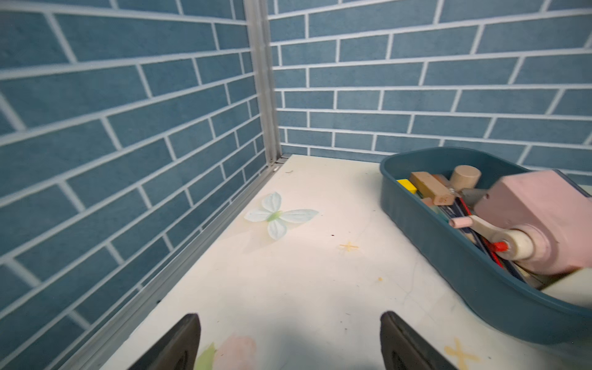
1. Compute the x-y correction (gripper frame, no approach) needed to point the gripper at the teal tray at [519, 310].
173mm to the right, then 52mm down
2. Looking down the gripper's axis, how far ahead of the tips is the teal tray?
41mm
